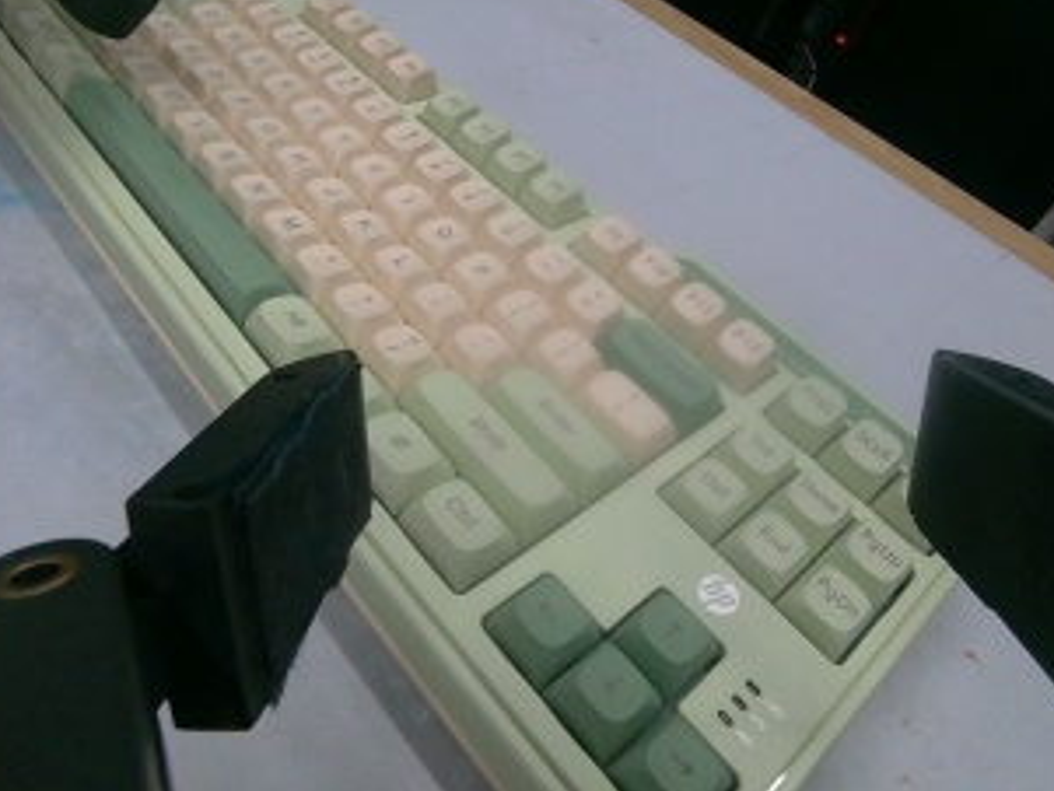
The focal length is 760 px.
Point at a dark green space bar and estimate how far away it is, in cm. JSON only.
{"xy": [243, 278], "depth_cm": 20.1}
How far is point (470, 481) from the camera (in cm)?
18.0
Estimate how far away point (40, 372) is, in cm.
19.7
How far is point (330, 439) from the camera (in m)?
0.086
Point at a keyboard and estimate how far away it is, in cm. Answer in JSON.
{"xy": [649, 579], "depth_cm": 17.5}
